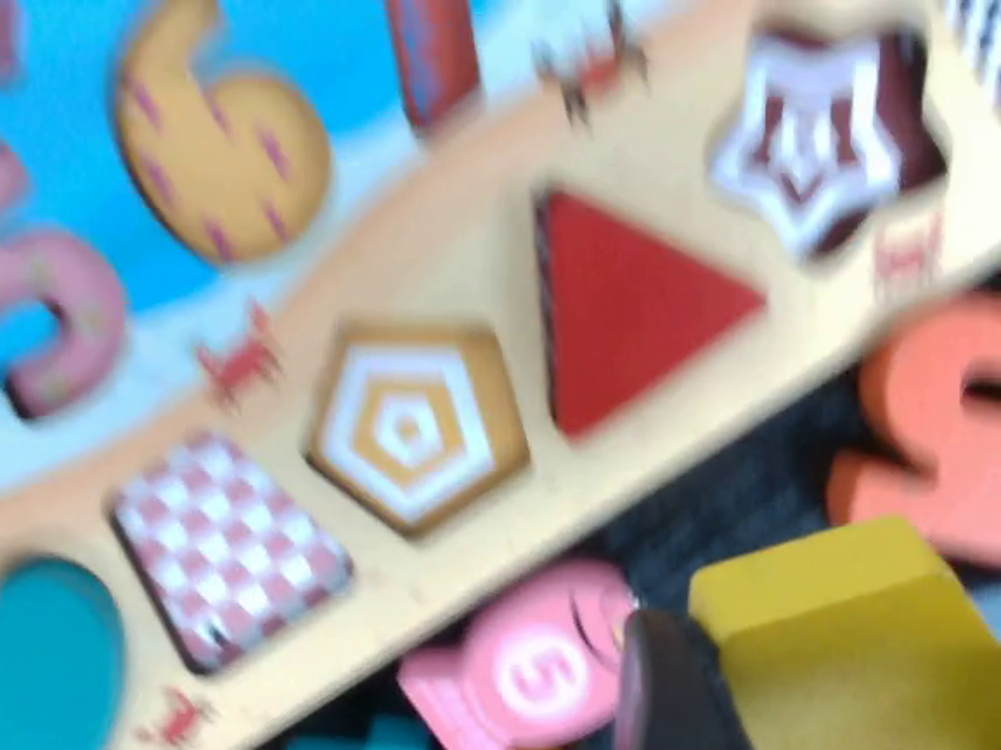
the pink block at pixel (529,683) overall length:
4 cm
